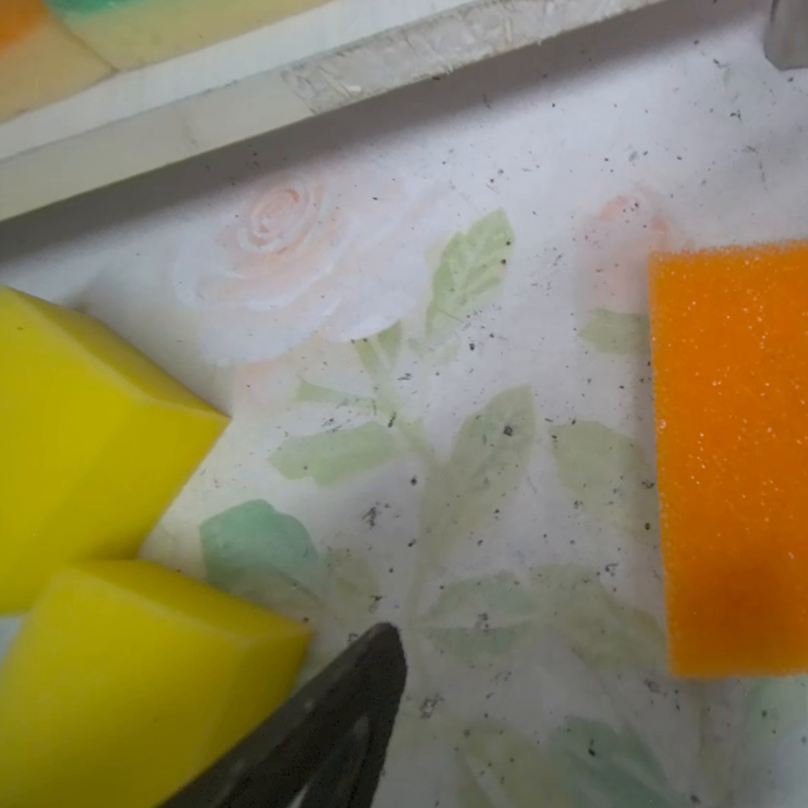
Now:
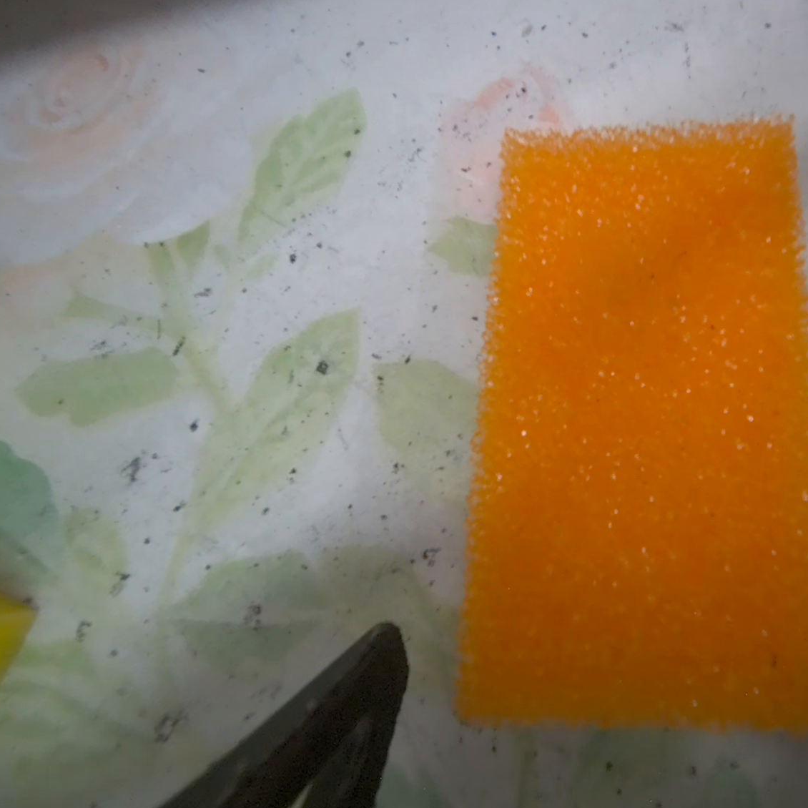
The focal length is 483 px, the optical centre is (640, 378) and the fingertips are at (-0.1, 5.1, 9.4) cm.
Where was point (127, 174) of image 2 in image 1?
[329, 285]
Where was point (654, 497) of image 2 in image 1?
[792, 516]
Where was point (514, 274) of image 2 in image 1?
[669, 360]
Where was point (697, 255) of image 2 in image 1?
[802, 339]
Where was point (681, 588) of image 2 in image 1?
out of view
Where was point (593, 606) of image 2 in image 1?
[759, 595]
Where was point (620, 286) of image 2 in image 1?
[748, 365]
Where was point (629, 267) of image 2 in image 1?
[753, 351]
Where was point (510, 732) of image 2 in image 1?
[687, 694]
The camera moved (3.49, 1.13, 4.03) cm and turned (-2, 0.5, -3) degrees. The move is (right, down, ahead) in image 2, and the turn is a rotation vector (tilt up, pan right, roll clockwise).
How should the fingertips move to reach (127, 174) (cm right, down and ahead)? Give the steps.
Match in image 1: (329, 285)
Lens distortion: small
Corrected for the turn = (329, 285) rotated by (2, -0.5, 3) degrees = (326, 250)
Disparity in x = 326 - 127 = 199 px
Pixels from centre = 326 - 640 = -314 px
Depth = (focal length · move right - pixels from centre · move ahead) / disparity = (483 · 3.49 - (-314) · 4.03) / 199 = (1685.67 - (-1265.42)) / 199 = 2951.09 / 199 = 14.8 cm
Right of the camera ≈ -15.8 cm
Down from the camera ≈ -5.9 cm
Offset = (right, down, depth) - fingertips = (-15.8, -5.9, 14.8) - (-0.1, 5.1, 9.4) = (-15.7, -11.0, 5.4) cm
Between the fingers? no
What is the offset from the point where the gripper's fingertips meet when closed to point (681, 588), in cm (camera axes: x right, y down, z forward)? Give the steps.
Match in image 1: out of view, so can't triangulate
Estimated depth ≈ 10.3 cm
Right of the camera ≈ 0.9 cm
Down from the camera ≈ 4.2 cm
Offset = (right, down, depth) - fingertips = (0.9, 4.2, 10.3) - (-0.1, 5.1, 9.4) = (1.0, -0.9, 0.9) cm
Between the fingers? maybe
